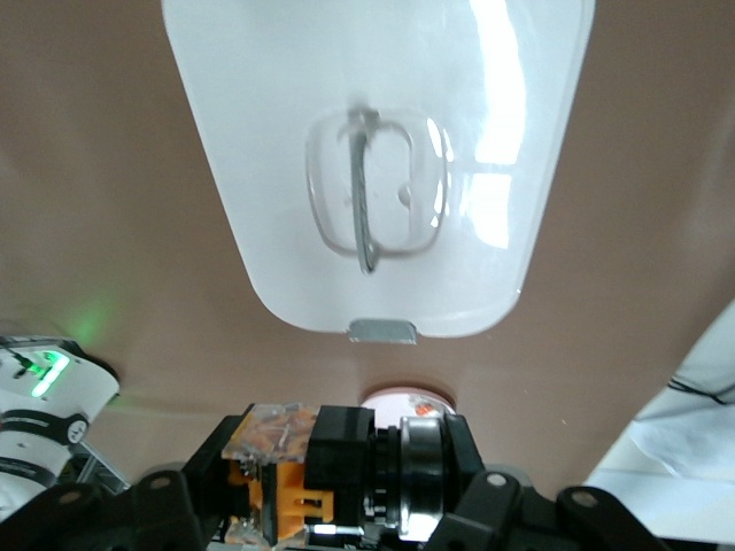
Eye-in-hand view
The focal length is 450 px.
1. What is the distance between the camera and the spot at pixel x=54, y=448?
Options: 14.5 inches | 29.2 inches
29.2 inches
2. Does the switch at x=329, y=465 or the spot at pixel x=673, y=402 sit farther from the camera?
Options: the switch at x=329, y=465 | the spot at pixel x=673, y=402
the spot at pixel x=673, y=402
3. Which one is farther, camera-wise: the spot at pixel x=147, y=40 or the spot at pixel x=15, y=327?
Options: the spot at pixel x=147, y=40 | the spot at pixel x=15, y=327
the spot at pixel x=15, y=327
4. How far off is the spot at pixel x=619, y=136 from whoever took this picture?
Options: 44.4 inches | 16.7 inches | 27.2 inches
16.7 inches
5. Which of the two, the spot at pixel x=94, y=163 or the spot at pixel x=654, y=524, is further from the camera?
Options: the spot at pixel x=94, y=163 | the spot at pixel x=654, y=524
the spot at pixel x=654, y=524
